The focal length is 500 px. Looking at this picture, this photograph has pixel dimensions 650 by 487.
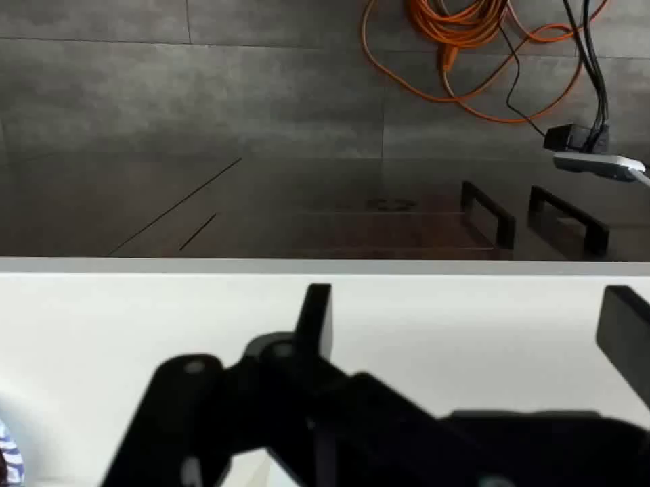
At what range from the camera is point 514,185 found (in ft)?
2.73

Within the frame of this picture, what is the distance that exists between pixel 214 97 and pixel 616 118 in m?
1.00

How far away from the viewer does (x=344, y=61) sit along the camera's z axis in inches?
46.42

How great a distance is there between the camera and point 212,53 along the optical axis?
119.5 cm

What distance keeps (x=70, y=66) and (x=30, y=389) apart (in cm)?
98.1

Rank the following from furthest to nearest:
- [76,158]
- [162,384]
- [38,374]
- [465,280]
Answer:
[76,158], [38,374], [465,280], [162,384]

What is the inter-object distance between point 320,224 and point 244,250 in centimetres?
13.0

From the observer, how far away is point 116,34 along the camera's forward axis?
1201 millimetres

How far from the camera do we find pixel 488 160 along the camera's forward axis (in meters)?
1.16

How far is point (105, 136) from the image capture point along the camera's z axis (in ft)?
4.16

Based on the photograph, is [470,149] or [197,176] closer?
[197,176]

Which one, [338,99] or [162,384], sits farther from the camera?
[338,99]

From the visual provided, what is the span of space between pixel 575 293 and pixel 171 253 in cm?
38.1

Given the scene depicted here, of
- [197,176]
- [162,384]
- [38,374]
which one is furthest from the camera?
[197,176]

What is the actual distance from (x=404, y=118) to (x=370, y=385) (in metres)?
1.18

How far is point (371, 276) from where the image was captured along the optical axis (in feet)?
1.42

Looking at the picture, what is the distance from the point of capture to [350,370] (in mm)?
463

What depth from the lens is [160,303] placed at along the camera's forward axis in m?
0.45

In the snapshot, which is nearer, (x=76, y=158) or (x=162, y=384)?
(x=162, y=384)

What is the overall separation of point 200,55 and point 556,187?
2.814 feet

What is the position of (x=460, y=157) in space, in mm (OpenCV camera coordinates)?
(342, -216, 1224)

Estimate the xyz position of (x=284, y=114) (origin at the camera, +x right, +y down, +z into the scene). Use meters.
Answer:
(-0.097, -0.314, 1.223)

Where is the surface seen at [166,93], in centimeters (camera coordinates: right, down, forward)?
(-37.6, -36.0, 123.0)
